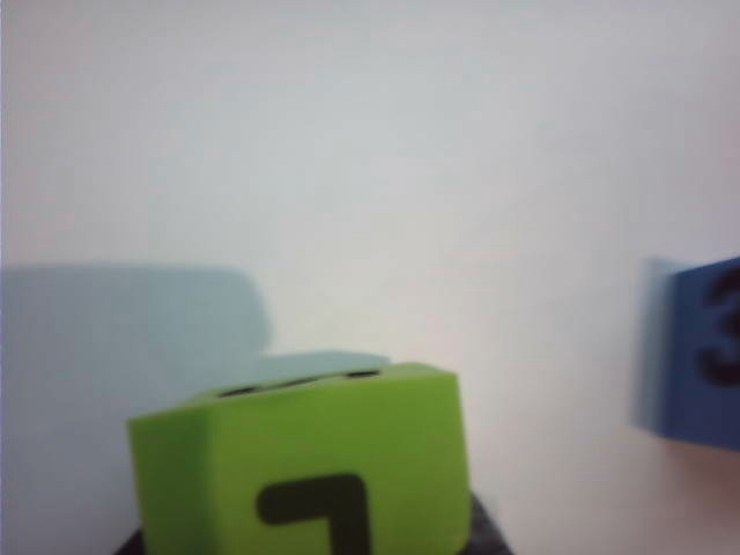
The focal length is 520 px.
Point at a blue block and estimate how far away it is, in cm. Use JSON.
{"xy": [702, 372], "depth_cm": 14.3}
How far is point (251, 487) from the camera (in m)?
0.078
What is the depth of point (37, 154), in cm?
14.3
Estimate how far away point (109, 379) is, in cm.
13.9
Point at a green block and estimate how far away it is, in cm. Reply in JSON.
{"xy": [345, 463], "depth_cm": 7.9}
